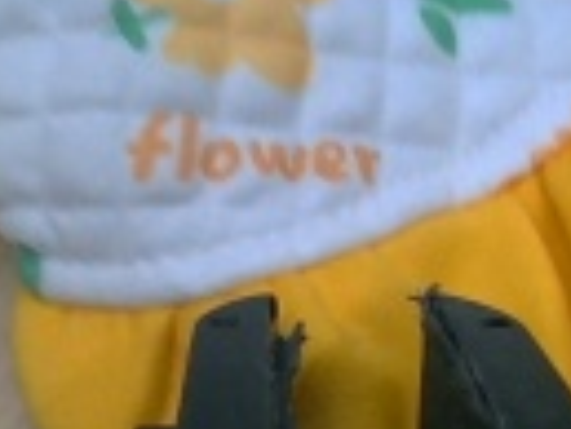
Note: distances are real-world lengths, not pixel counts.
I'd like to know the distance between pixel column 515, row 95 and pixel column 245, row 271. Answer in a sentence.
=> Pixel column 515, row 95 and pixel column 245, row 271 sit about 40 millimetres from each other.
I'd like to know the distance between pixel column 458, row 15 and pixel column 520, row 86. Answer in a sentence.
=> Pixel column 458, row 15 and pixel column 520, row 86 sit about 12 millimetres from each other.
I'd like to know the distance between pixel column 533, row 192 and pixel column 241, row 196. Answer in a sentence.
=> Pixel column 533, row 192 and pixel column 241, row 196 sit about 35 millimetres from each other.
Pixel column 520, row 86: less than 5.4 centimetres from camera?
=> nope
